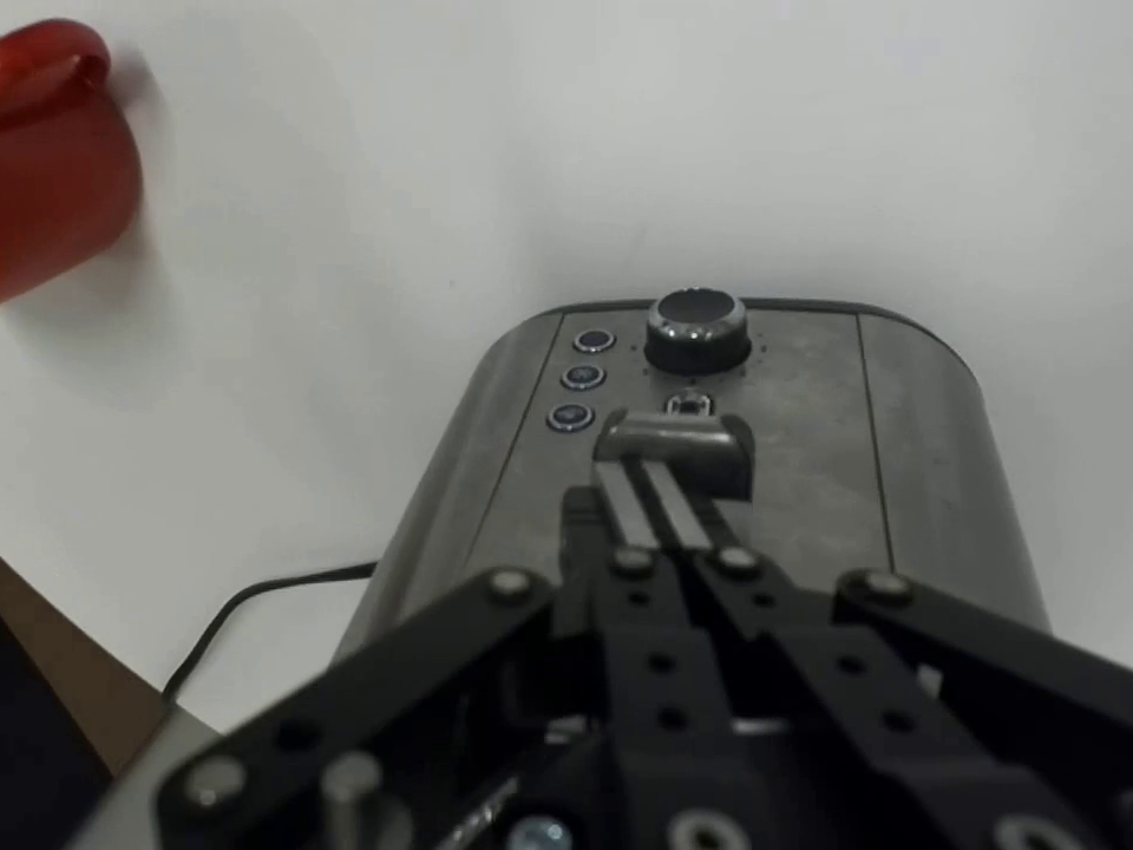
Operator: The lever or the knob, farther from camera?
Robot: knob
Operator: Width of the knob please. (in cm) Just the number.
Robot: 2.6
Operator: Find the distance between the lever seen at (700, 435) and the knob seen at (696, 337). (in cm) Just the number.
Robot: 5.0
